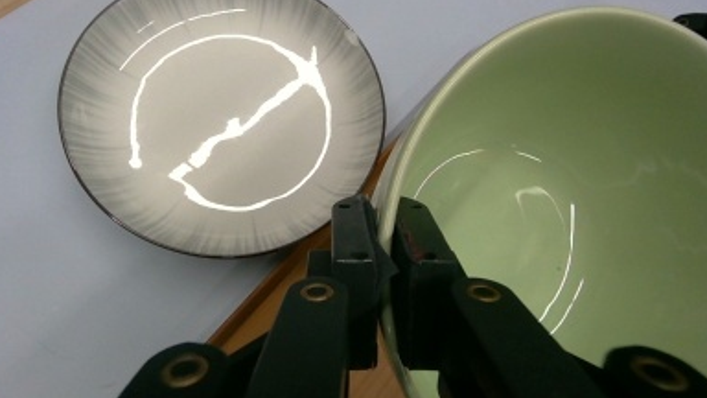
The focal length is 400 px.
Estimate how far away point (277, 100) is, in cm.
26.0
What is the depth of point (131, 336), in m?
0.219
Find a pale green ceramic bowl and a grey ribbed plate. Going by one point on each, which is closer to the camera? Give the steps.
Pale green ceramic bowl: at (582, 218), depth ≈ 17.1 cm
Grey ribbed plate: at (223, 118), depth ≈ 25.1 cm
Comparison: 17.1 < 25.1
Answer: pale green ceramic bowl
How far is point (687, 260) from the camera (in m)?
0.150
